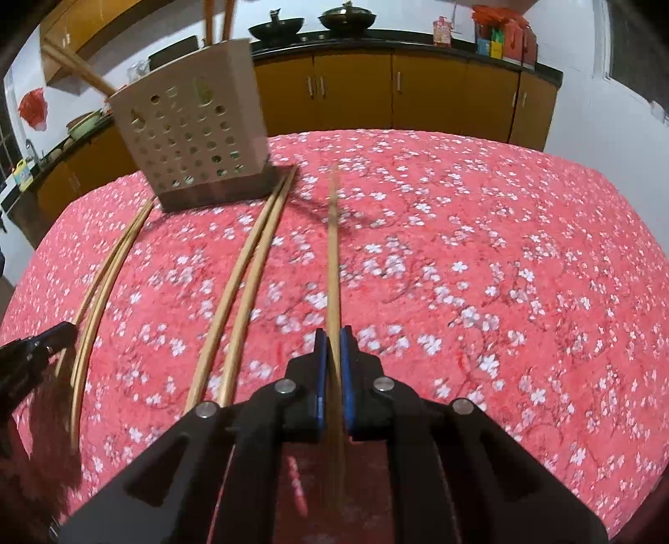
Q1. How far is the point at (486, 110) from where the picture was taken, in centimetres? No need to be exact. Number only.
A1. 106

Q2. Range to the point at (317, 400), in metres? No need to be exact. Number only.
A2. 0.07

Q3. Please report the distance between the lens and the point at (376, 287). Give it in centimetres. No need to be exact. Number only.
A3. 15

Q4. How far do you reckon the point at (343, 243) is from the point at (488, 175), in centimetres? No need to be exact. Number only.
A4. 19

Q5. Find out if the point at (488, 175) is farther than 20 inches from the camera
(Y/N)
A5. N

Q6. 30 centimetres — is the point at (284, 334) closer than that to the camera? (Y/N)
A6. Y

